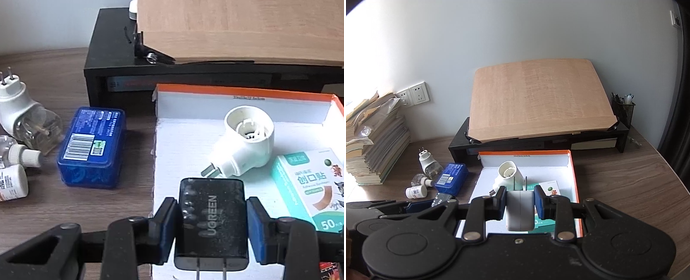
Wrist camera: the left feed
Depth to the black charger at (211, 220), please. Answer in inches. 5.5 inches.
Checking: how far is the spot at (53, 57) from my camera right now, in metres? 0.501 metres.
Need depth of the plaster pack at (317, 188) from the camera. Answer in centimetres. 27.1 centimetres.
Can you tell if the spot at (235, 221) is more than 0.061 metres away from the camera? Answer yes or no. Yes.
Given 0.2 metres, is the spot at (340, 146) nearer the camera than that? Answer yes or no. No.
